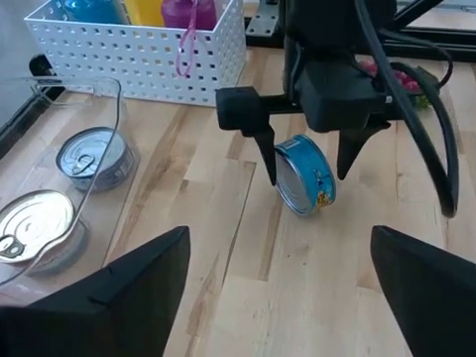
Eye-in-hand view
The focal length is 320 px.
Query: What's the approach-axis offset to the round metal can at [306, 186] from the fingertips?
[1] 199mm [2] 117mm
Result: [1]
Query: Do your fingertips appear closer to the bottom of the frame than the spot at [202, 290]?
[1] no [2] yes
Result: [1]
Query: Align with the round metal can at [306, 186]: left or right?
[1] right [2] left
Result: [1]
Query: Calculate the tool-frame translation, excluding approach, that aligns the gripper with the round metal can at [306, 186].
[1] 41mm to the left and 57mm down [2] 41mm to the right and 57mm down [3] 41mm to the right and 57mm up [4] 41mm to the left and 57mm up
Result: [2]
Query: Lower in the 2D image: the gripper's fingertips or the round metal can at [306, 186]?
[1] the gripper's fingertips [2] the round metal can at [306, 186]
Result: [1]
